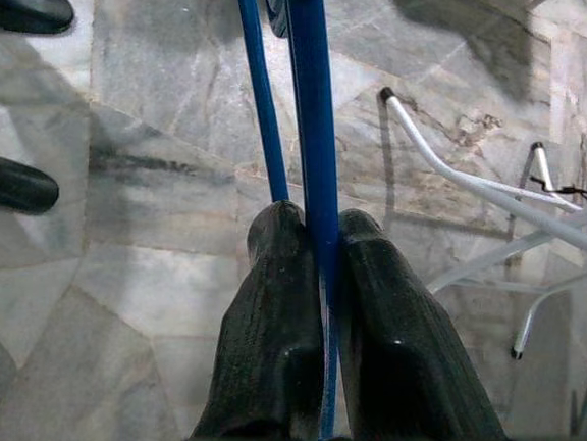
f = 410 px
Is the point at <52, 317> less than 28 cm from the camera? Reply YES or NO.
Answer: NO.
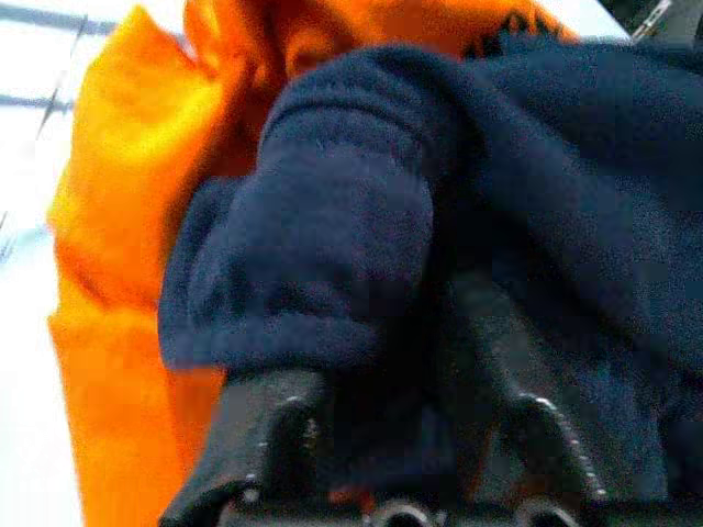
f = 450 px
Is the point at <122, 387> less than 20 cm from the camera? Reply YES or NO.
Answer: YES.
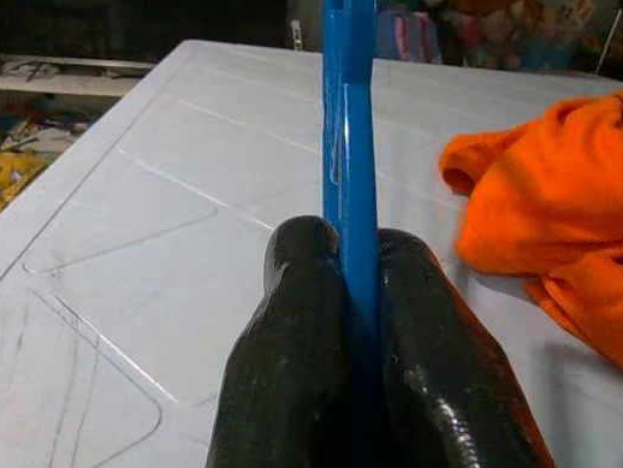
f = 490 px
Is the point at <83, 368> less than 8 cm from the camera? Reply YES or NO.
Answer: NO.
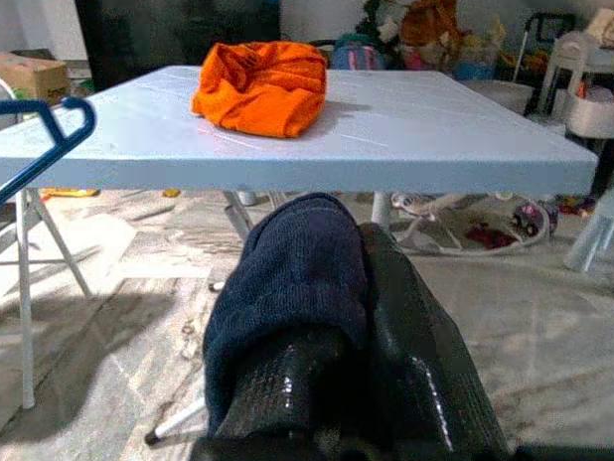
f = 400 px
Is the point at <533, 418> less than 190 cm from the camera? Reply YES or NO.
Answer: YES.
